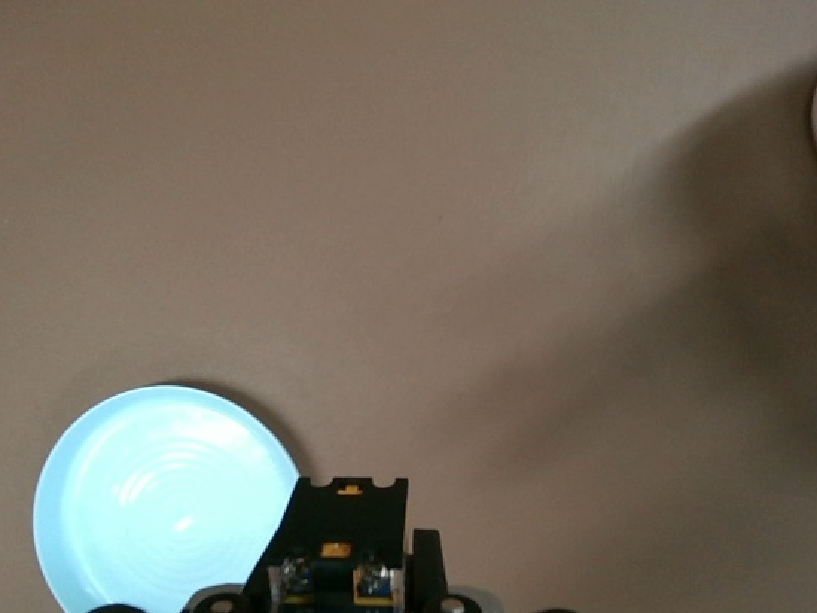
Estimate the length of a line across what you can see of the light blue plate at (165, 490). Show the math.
True size: about 17.8 cm
Edges: (39, 558), (277, 439)
Size in the image = sqrt((277 - 39)^2 + (558 - 439)^2) = 266 px
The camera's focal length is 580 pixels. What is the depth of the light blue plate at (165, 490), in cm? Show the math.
Distance from the camera = focal length * true size / size in the image = 580 * 17.8 / 266 = 38.8 cm
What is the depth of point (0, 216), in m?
0.386
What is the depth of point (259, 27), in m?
0.370
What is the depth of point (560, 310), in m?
0.367
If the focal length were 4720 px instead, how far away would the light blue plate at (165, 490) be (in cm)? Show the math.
Distance from the camera = focal length * true size / size in the image = 4720 * 17.8 / 266 = 315.8 cm
